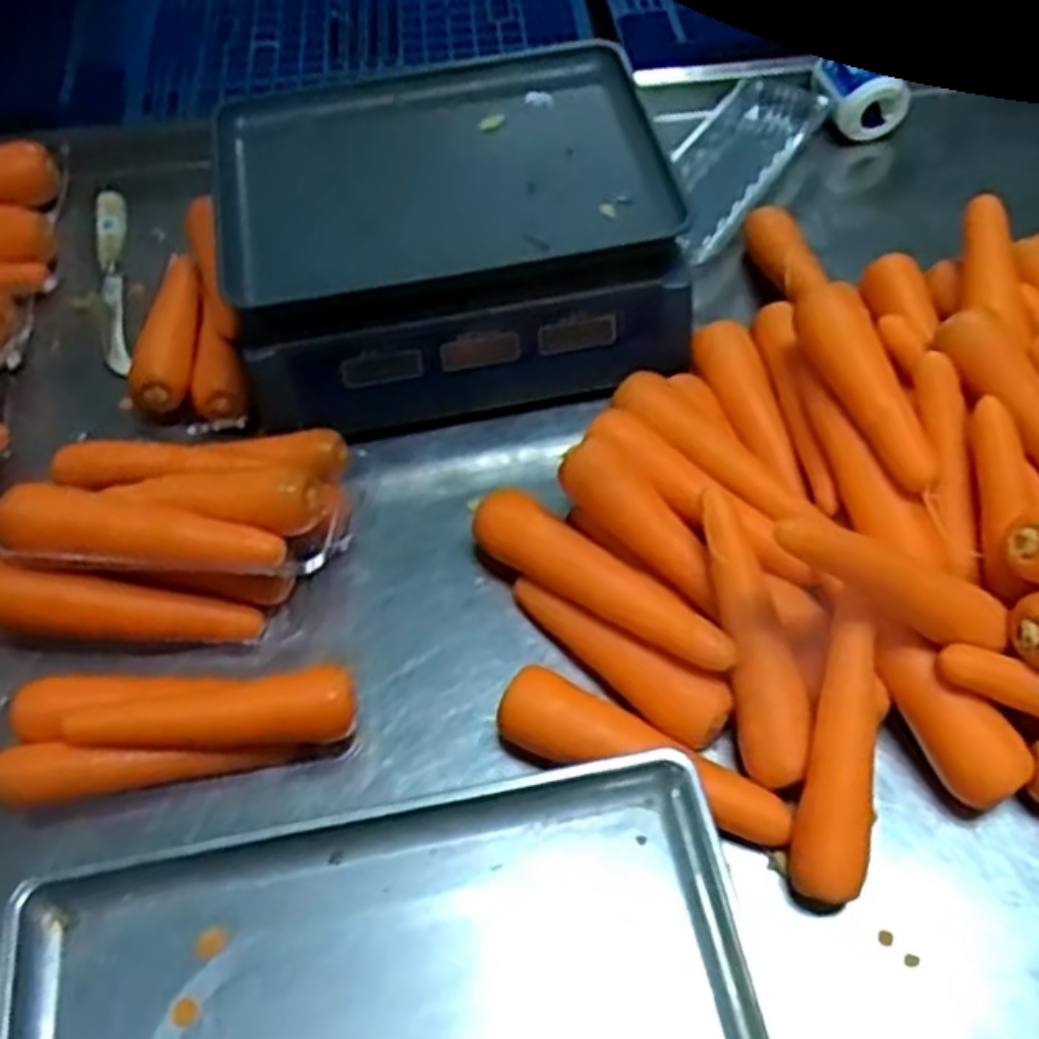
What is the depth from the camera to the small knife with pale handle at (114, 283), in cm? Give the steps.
Edge pixels: (109, 189), (115, 375)
Real span across the line of sight ≈ 16.2 cm
Apparent span = √((115 − 109)² + (375 − 189)²) = 186 px
Focal length ≈ 1010 px
Distance = focal length × real span ÷ apparent span = 1010 × 16.2 ÷ 186 = 88.0 cm
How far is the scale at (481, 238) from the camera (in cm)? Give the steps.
Edge pixels: (218, 283), (683, 205)
Real span across the line of sight ≈ 37.7 cm
Apparent span = √((683 − 218)² + (283 − 205)²) = 471 px
Distance = focal length × real span ÷ apparent span = 1010 × 37.7 ÷ 471 = 80.8 cm
